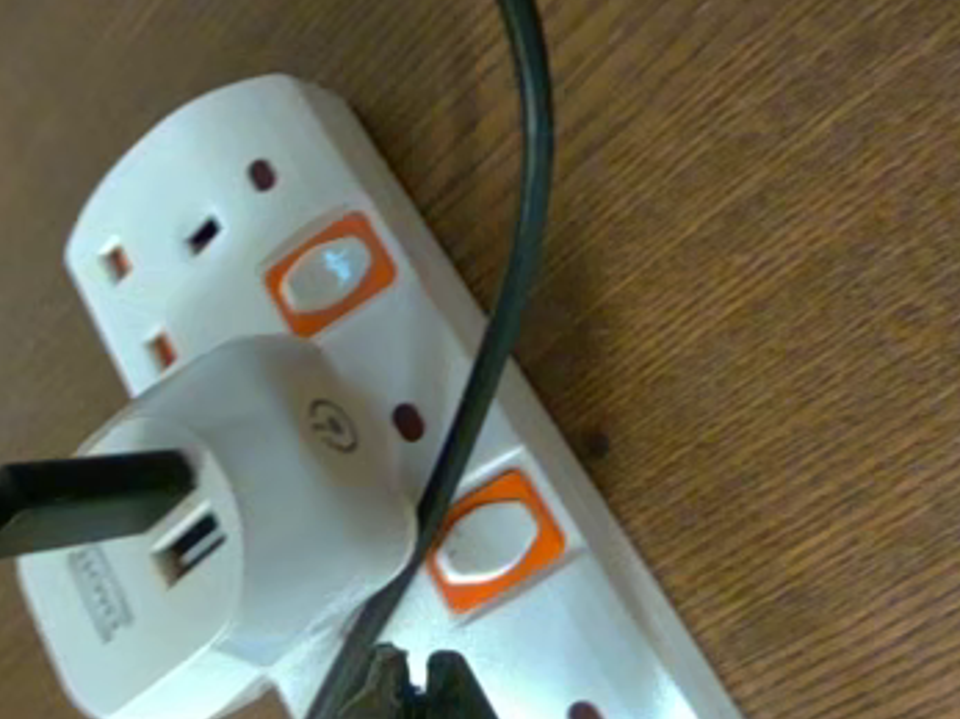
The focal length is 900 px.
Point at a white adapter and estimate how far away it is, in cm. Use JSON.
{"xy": [175, 609], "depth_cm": 13.1}
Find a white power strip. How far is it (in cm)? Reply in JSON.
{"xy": [250, 230], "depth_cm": 16.7}
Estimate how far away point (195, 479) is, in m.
0.128
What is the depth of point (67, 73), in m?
0.234
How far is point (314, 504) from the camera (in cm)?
12.4
